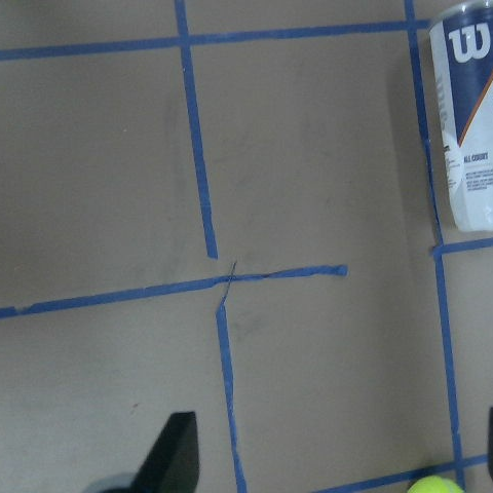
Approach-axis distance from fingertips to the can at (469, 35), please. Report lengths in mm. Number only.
306
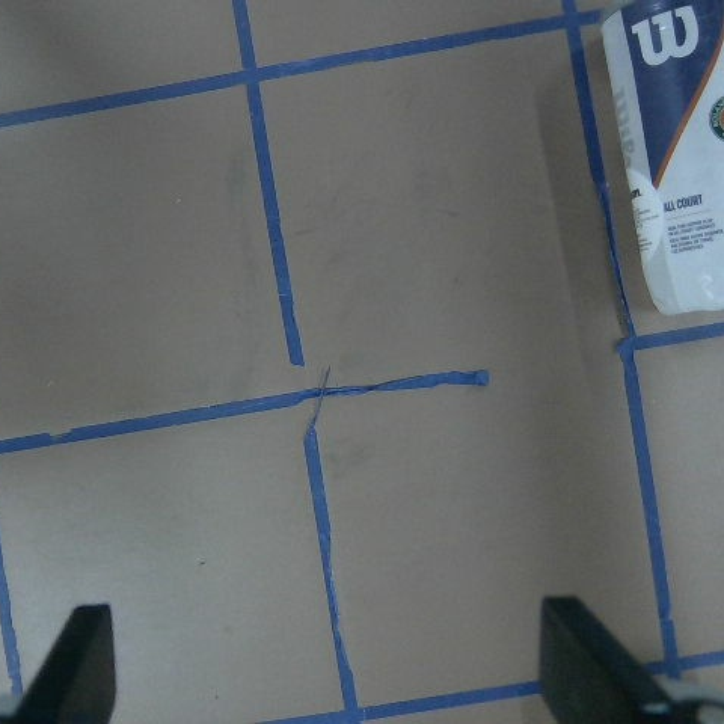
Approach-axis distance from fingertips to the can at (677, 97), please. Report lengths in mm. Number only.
303
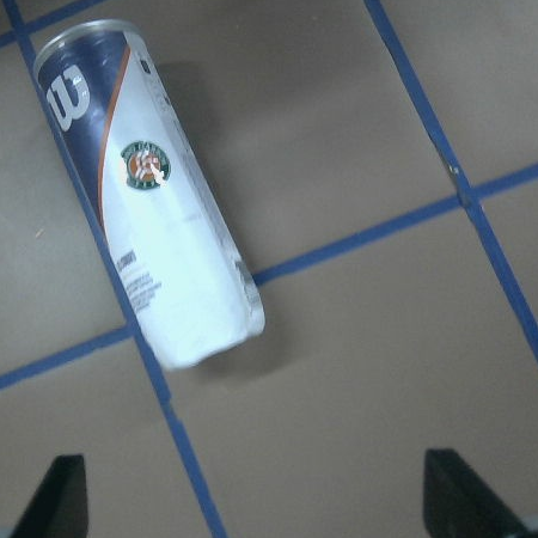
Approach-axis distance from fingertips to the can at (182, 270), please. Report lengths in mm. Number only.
154
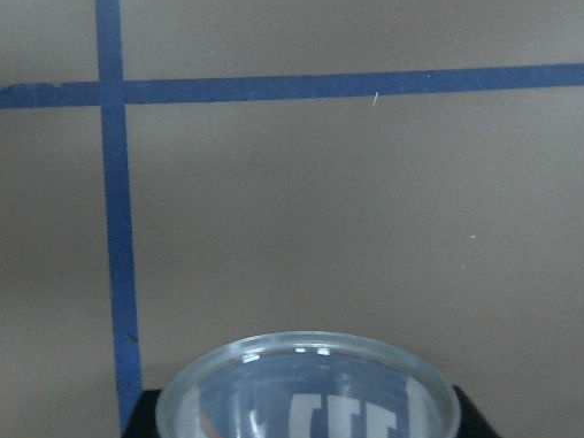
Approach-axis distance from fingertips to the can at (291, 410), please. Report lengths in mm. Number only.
69
